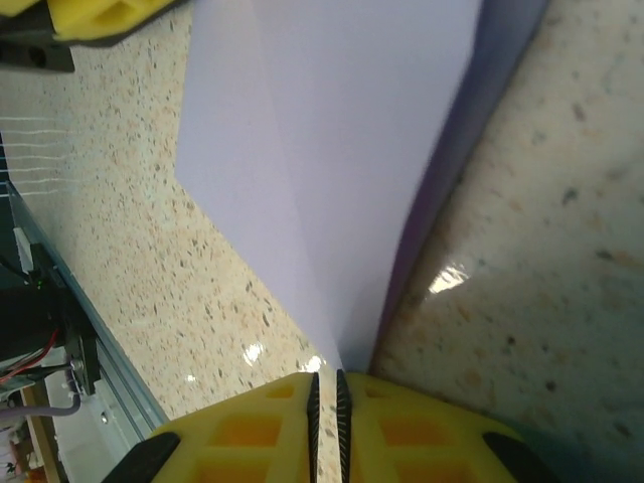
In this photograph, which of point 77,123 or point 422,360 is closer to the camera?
point 422,360

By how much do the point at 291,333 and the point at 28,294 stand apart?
0.349 m

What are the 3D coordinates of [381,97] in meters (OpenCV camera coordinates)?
(0.010, -0.027, 0.070)

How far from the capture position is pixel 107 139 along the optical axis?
0.646 ft

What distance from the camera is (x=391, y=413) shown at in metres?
0.070

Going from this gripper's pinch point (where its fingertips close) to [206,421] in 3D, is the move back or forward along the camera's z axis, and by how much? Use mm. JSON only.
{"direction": "back", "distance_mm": 26}

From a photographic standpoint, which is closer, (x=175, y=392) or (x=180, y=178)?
(x=180, y=178)

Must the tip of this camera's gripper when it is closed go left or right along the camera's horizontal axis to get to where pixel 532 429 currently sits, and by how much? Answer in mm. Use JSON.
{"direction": "right", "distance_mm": 33}

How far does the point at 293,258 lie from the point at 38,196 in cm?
40.5

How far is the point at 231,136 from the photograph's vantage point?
0.362 feet

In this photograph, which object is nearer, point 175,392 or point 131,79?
point 131,79

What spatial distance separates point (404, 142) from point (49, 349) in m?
0.413

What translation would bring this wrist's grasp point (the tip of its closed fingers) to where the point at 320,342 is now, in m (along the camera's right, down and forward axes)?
(-0.002, -0.010, 0.006)

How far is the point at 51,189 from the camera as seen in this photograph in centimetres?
33.3

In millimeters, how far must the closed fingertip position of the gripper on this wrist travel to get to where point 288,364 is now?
25

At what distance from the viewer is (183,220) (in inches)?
5.86

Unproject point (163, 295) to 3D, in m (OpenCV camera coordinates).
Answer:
(-0.073, 0.023, 0.180)

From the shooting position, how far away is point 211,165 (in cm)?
12.2

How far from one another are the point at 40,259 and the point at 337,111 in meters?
0.438

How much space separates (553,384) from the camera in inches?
2.39

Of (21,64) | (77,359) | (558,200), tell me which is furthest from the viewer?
(77,359)

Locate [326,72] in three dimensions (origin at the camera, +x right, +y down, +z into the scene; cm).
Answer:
(0.1, -3.5, 8.0)

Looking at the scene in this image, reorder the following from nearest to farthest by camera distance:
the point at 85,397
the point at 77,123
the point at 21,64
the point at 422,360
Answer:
the point at 422,360, the point at 21,64, the point at 77,123, the point at 85,397

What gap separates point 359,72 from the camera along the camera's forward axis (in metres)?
0.073

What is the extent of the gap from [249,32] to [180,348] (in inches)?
5.31

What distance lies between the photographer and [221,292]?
0.137 meters

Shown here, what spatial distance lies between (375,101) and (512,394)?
57 millimetres
